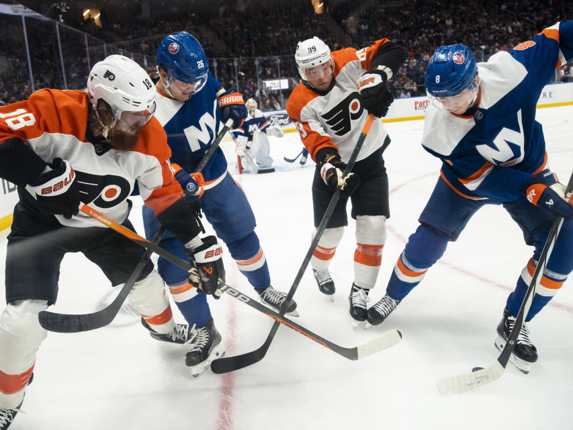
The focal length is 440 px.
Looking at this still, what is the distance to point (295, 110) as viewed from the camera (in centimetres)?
223

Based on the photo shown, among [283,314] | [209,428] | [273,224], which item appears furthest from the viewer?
[273,224]

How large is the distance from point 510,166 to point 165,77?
147 centimetres

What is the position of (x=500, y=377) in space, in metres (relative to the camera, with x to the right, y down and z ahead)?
(0.81, 0.62, 1.71)

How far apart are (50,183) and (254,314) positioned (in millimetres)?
1343

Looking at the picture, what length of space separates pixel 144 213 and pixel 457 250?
202cm

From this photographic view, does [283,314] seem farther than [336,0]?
No

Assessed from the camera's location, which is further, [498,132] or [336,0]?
[336,0]

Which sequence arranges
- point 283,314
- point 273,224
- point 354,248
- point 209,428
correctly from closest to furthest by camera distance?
point 209,428 → point 283,314 → point 354,248 → point 273,224

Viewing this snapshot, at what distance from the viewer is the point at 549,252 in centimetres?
168

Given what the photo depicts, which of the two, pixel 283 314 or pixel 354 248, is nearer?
pixel 283 314

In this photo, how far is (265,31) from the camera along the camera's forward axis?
14.9 m

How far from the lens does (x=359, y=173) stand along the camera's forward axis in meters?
2.23

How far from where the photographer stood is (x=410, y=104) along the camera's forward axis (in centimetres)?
1075

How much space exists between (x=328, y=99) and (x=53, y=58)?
4.71 m

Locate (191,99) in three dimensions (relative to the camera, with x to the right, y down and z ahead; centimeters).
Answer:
(-43, -53, 201)

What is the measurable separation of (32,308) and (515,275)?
7.96ft

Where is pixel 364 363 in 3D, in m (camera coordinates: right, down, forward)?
(0.32, 0.62, 1.86)

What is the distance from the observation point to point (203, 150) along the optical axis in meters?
2.10

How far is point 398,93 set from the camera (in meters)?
11.0

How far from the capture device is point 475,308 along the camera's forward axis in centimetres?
225

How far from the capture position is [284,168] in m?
6.41

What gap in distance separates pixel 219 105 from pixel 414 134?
6.84 meters
